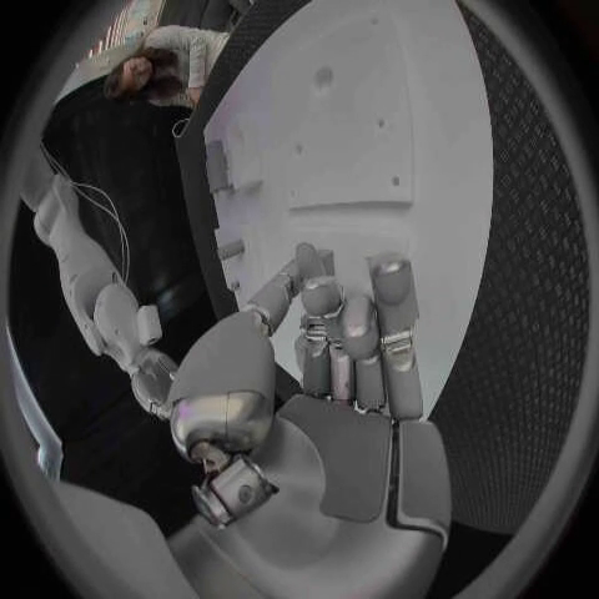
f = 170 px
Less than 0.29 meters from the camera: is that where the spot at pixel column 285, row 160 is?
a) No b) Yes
b
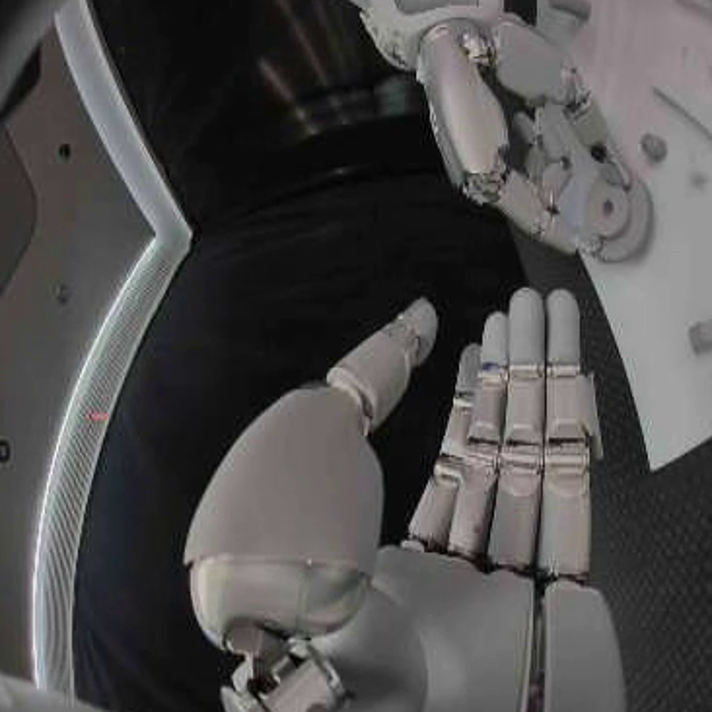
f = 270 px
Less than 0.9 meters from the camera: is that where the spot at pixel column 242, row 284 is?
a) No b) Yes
a
